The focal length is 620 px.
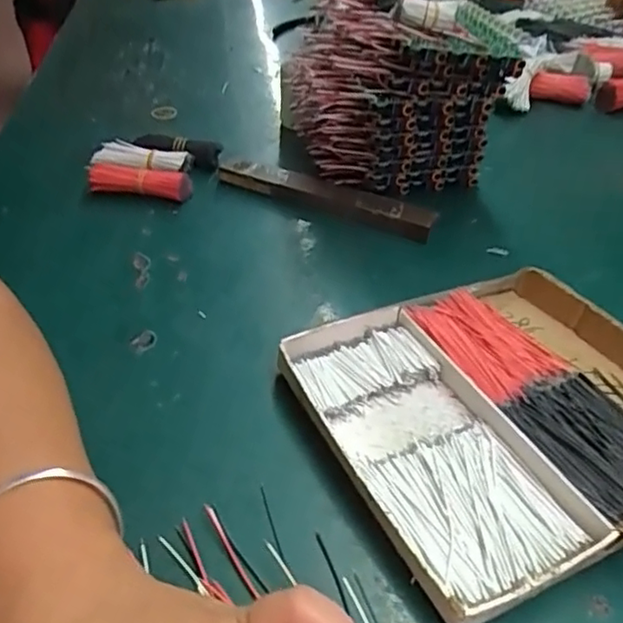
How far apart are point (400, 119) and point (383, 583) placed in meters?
0.37

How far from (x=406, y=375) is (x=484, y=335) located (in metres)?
0.06

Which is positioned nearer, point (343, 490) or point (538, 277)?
point (343, 490)

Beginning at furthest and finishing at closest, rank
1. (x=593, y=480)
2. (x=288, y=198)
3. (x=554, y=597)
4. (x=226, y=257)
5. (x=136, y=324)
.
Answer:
1. (x=288, y=198)
2. (x=226, y=257)
3. (x=136, y=324)
4. (x=593, y=480)
5. (x=554, y=597)

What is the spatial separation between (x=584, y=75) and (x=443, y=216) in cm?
38.0

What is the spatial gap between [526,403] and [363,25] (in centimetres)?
34.4

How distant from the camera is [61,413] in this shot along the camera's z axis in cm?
28.8

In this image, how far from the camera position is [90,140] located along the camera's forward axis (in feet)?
2.08

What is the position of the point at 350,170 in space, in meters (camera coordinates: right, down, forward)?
(0.037, -0.130, 0.569)

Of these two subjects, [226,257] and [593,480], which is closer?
[593,480]

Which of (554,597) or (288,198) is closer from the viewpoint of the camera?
(554,597)

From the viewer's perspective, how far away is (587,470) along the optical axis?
0.32m

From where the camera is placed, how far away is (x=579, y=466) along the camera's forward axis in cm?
32.3

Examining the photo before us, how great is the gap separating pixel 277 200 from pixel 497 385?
282 millimetres

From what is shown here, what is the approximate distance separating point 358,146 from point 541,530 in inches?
14.09

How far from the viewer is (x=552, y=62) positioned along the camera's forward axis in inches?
31.75

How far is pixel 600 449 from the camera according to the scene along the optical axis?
33.4 centimetres

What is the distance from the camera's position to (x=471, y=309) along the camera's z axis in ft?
1.37

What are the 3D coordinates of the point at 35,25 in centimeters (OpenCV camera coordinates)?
(-87.6, -90.6, 195.0)

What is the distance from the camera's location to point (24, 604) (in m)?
0.20

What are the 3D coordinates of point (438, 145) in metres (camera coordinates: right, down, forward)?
(0.114, -0.150, 0.554)

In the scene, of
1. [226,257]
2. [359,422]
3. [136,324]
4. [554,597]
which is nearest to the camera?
[554,597]

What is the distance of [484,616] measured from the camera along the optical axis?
0.26m
